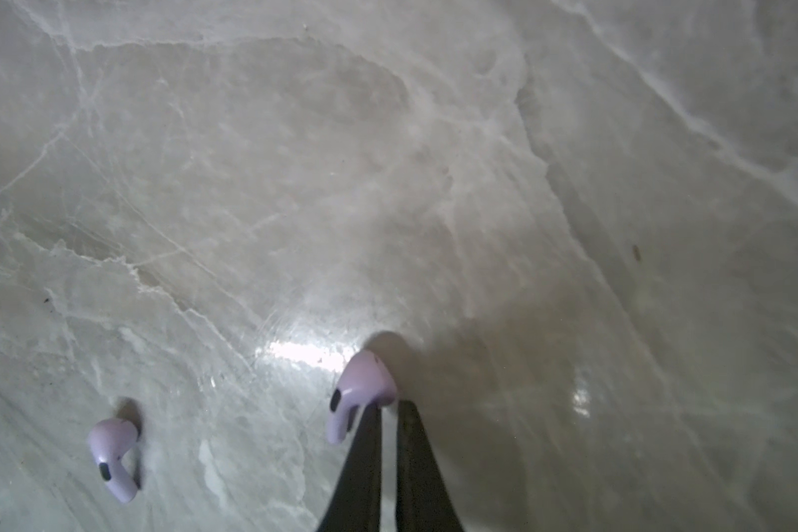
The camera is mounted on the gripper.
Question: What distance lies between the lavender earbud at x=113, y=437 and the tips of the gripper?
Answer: about 10.8 cm

